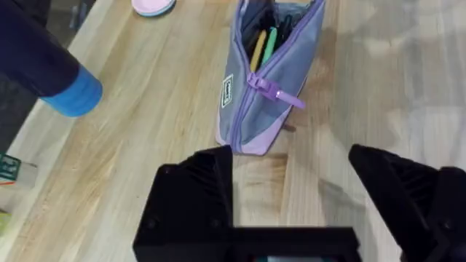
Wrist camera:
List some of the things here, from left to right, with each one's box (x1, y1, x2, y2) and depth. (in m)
- dark blue bottle: [0, 0, 102, 116], 0.309 m
- small green white bottle: [0, 154, 37, 188], 0.337 m
- gray purple pencil case: [216, 0, 325, 155], 0.284 m
- yellow pen: [250, 30, 266, 72], 0.372 m
- green pen: [261, 27, 277, 66], 0.367 m
- black pen: [275, 15, 292, 49], 0.377 m

